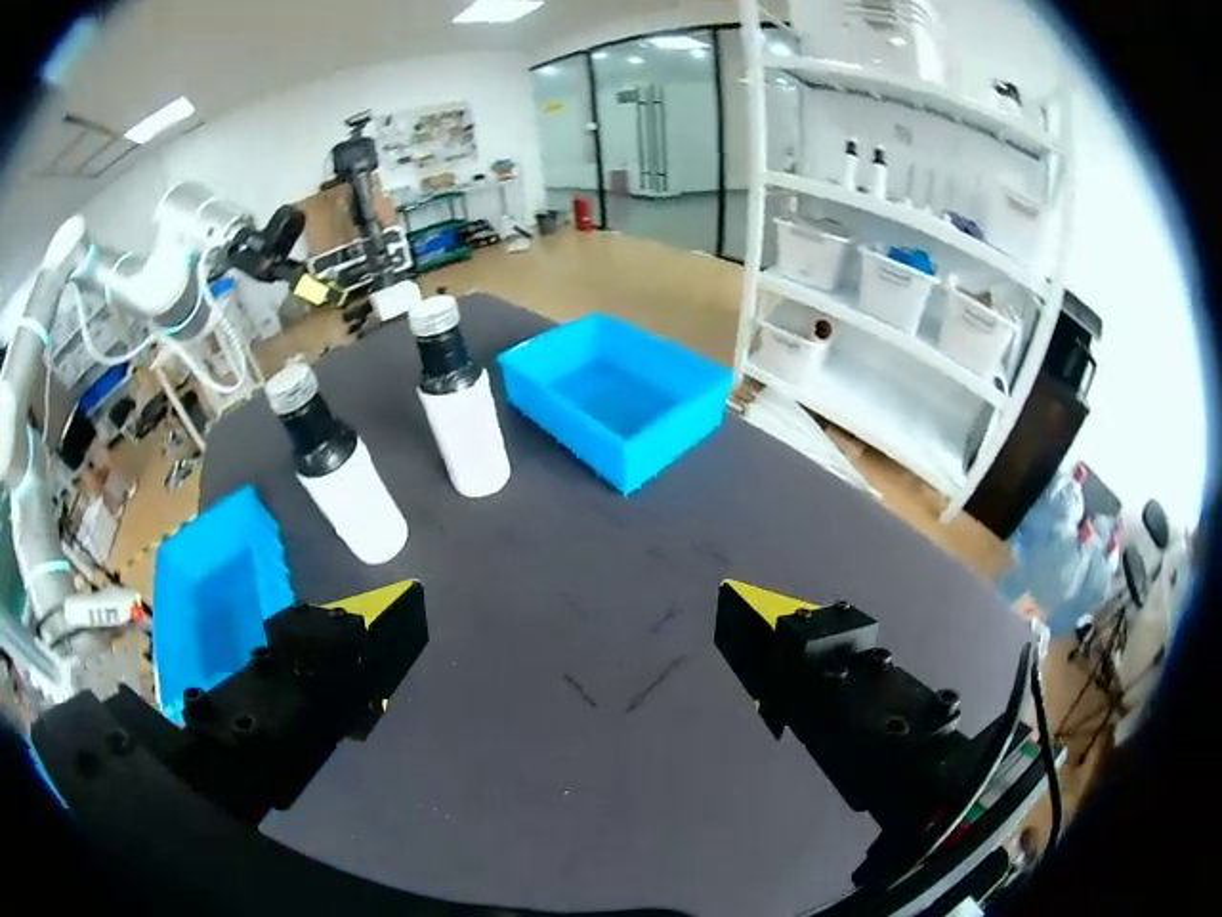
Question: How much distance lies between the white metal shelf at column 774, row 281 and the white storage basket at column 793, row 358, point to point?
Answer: 311 mm

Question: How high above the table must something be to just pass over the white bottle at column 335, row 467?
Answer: 195 mm

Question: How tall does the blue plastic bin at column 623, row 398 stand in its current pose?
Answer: 74 mm

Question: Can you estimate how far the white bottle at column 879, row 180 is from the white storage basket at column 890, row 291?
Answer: 384 mm

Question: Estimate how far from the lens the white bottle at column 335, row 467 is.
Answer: 263 mm

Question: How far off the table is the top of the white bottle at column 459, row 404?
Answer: 194 mm

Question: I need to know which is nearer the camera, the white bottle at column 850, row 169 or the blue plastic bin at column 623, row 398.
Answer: the blue plastic bin

